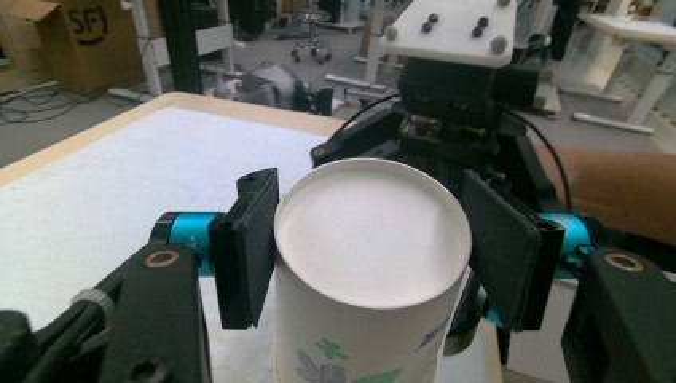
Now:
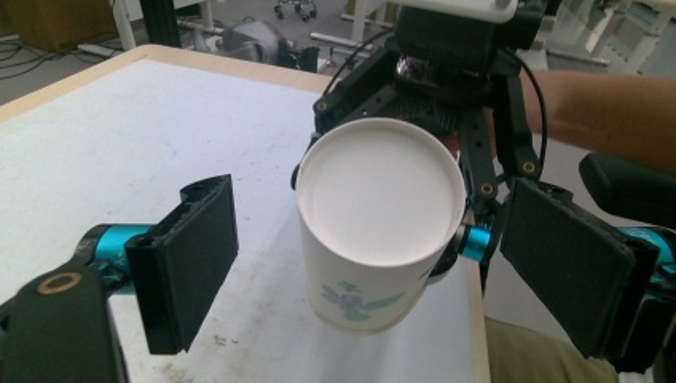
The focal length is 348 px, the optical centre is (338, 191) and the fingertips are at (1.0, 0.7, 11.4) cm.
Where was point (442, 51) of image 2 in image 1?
[443, 104]
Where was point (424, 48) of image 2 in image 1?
[426, 102]
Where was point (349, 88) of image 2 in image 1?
[348, 139]
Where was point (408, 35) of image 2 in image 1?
[411, 89]
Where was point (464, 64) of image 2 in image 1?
[467, 119]
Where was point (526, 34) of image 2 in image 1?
[527, 88]
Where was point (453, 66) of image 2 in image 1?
[457, 123]
